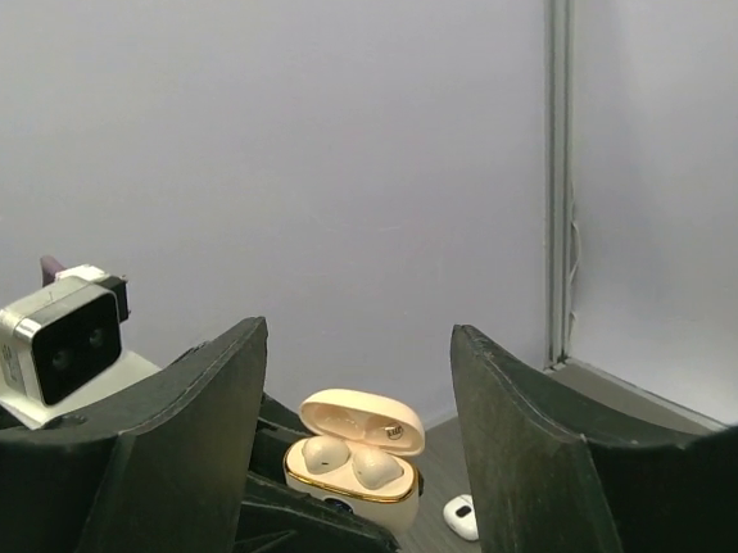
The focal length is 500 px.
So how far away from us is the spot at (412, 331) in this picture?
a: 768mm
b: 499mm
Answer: a
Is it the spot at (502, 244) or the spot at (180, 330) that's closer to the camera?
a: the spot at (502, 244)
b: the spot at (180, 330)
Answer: b
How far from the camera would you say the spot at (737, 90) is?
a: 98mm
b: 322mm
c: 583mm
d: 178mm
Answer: c
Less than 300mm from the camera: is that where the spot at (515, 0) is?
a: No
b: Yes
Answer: a
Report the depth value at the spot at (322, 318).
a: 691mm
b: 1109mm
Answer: a
